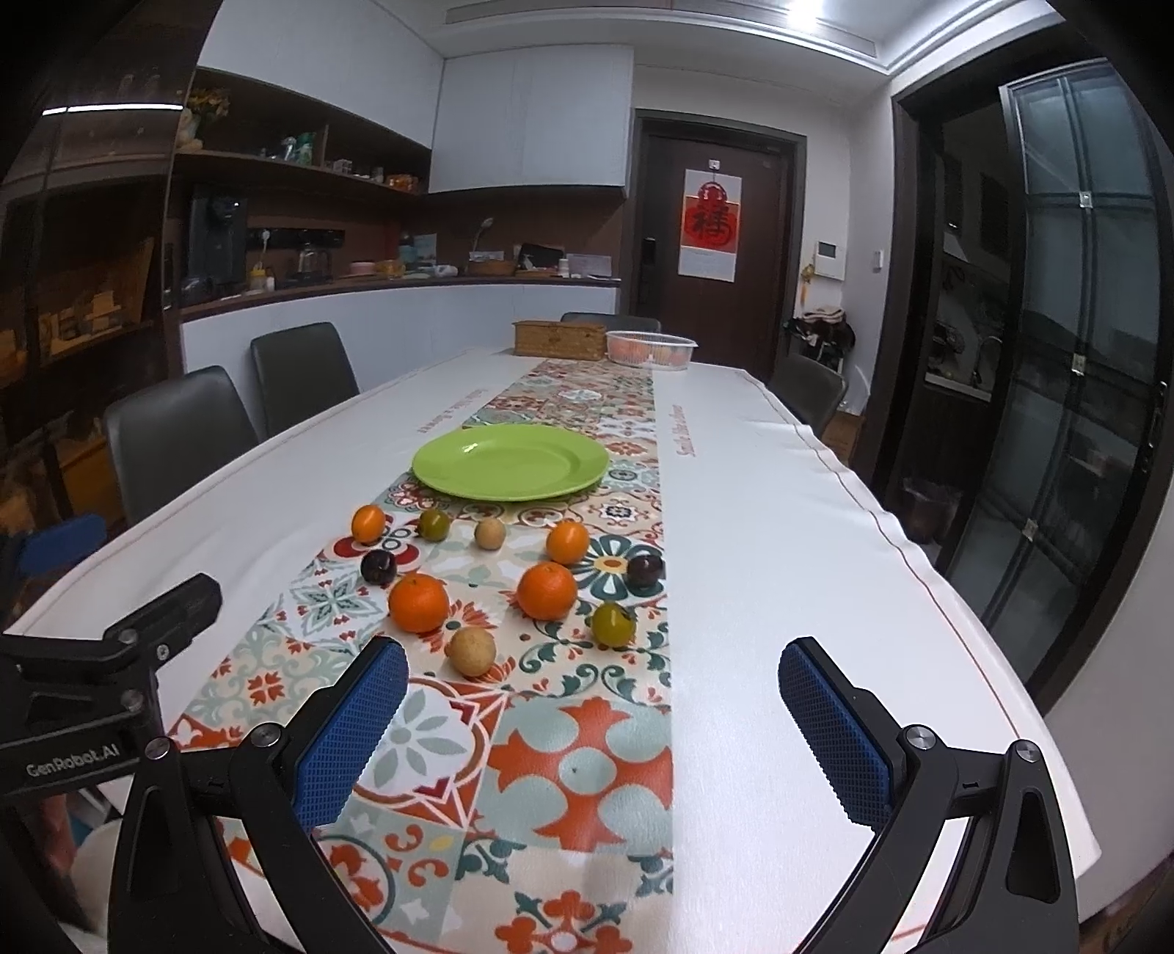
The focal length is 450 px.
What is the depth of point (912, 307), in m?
1.539
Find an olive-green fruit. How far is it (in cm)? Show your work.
Position in the image: (613, 624)
Edge pixels: (591, 614), (634, 638)
Span in the image = sqrt((634 - 591)^2 + (638 - 614)^2) = 49 px
Real span ≈ 3.1 cm
Distance from the camera = focal length * real span / span in the image = 450 * 3.1 / 49 = 28.5 cm
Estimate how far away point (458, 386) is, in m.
0.892
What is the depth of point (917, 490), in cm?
186.2
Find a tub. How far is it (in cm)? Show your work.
Position in the image: (650, 347)
Edge pixels: (606, 345), (691, 355)
Span in the image = sqrt((691 - 606)^2 + (355 - 345)^2) = 86 px
Real span ≈ 24.3 cm
Distance from the camera = focal length * real span / span in the image = 450 * 24.3 / 86 = 127.2 cm
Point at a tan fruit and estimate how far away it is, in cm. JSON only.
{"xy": [470, 652], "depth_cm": 23.9}
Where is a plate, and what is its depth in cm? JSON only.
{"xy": [511, 463], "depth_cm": 52.4}
